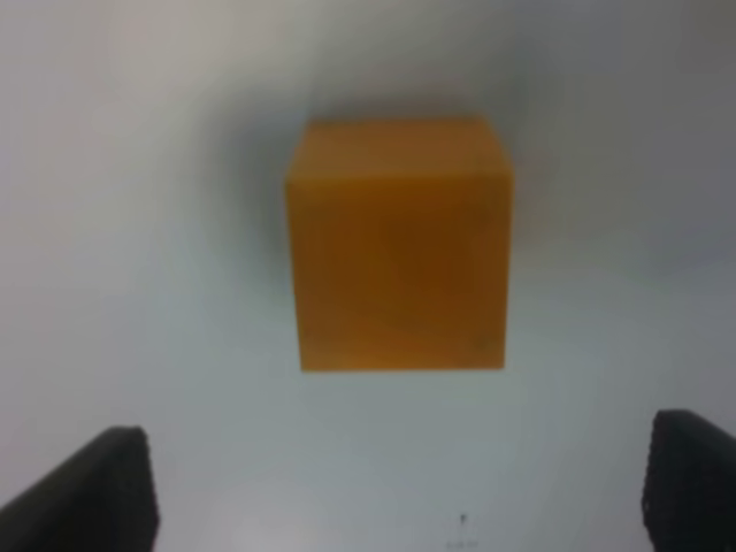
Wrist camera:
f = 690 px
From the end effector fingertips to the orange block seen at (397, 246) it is 4 centimeters.
